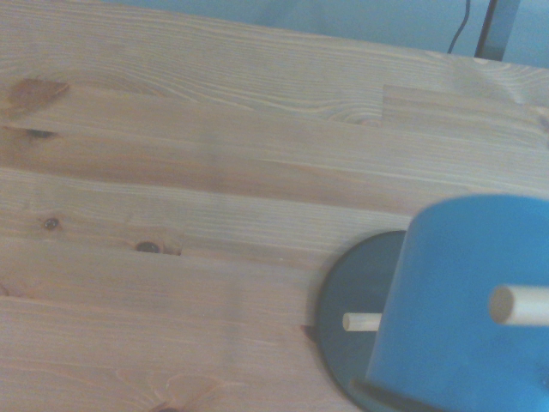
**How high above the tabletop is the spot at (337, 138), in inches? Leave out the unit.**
0.0

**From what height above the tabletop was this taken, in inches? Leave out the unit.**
17.0

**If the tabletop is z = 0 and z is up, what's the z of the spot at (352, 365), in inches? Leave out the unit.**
0.6

